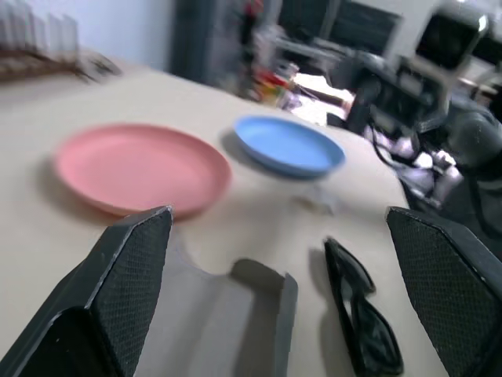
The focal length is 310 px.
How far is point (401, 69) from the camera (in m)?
0.266
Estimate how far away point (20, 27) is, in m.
0.597
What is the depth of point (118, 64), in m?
0.726
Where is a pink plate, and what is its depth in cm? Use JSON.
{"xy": [169, 156], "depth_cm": 40.9}
